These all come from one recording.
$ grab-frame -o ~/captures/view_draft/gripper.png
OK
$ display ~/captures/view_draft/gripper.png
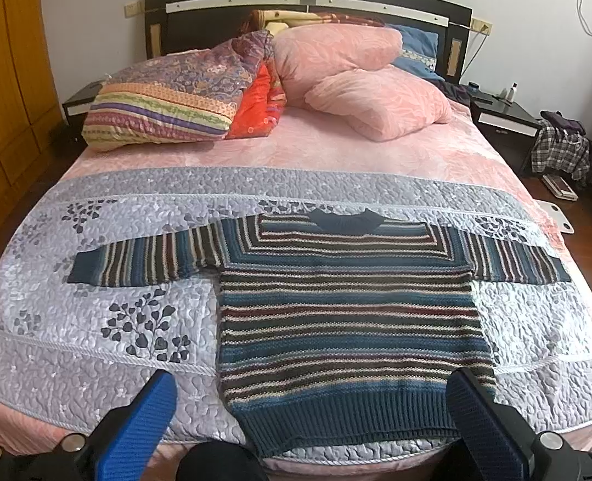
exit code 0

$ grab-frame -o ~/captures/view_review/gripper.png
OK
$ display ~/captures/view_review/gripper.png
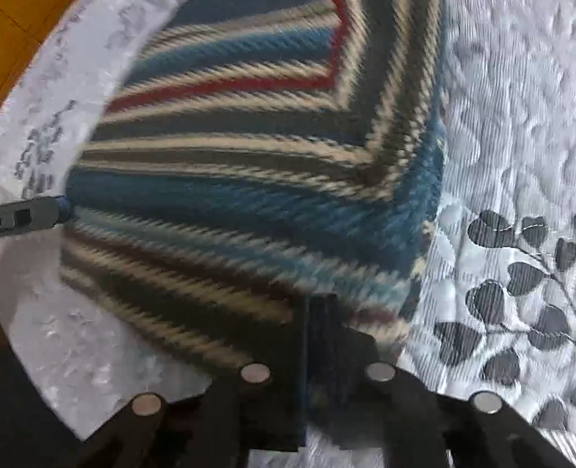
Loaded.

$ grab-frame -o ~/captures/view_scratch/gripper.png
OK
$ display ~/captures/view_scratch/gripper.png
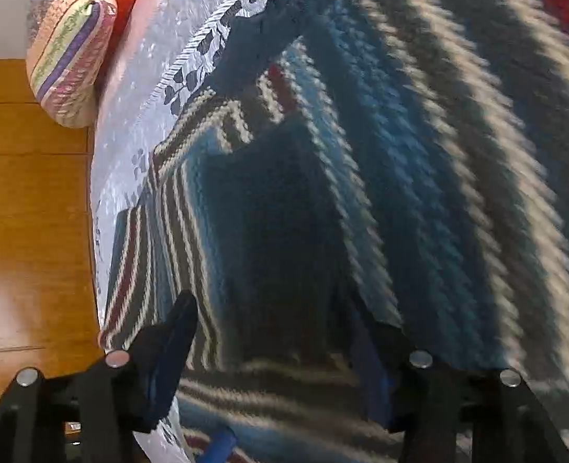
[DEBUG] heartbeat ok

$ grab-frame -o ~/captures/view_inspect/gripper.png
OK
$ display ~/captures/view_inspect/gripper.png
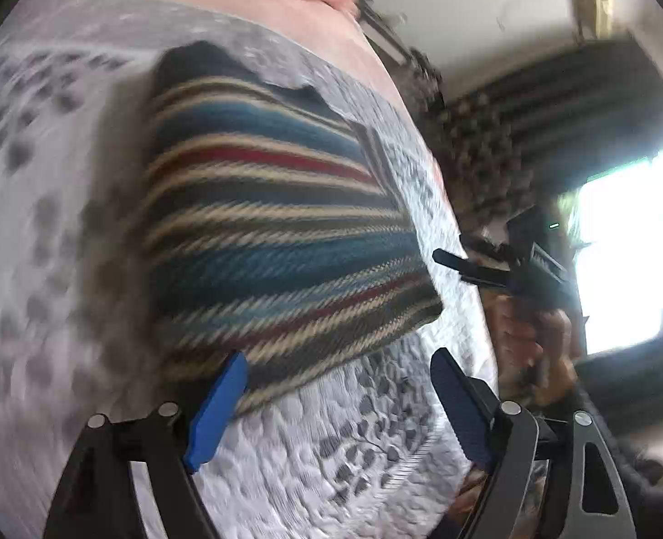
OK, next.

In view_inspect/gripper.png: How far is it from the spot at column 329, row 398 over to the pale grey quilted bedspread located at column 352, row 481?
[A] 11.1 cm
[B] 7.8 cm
[B] 7.8 cm
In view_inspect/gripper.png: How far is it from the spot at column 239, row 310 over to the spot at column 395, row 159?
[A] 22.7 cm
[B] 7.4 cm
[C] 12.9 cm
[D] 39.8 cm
[D] 39.8 cm
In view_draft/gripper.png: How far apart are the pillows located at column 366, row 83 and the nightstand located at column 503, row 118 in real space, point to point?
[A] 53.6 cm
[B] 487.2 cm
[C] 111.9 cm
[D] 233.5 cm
[C] 111.9 cm
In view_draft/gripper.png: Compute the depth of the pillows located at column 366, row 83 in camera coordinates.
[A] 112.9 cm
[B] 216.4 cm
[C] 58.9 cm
[A] 112.9 cm
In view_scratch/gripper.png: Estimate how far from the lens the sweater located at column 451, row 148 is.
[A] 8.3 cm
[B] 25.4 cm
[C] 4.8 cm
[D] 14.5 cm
[A] 8.3 cm
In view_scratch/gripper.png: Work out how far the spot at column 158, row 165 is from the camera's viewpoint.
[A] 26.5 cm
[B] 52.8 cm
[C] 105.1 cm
[A] 26.5 cm
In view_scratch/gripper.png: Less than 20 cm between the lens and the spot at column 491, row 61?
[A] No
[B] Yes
[B] Yes
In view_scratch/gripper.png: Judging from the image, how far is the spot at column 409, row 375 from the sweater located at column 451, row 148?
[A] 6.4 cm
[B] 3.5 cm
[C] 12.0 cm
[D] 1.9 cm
[A] 6.4 cm
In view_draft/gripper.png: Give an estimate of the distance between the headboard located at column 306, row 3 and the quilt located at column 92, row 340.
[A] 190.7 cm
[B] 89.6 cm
[A] 190.7 cm
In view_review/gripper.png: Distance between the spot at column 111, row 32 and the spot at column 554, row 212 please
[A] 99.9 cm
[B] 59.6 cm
[B] 59.6 cm
